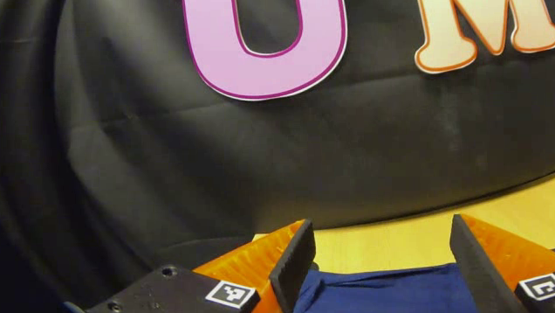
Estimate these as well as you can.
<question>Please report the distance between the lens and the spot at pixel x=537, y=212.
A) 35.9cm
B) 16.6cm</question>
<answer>A)</answer>
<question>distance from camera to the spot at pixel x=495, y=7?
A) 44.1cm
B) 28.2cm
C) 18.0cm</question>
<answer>B)</answer>
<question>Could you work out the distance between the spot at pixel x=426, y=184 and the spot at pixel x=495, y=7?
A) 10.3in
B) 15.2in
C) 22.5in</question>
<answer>B)</answer>
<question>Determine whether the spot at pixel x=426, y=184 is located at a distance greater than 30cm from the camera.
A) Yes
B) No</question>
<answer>A)</answer>
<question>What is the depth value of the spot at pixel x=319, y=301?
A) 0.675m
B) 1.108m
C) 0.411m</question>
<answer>C)</answer>
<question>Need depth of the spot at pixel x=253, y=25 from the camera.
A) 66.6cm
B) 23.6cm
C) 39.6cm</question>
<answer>C)</answer>
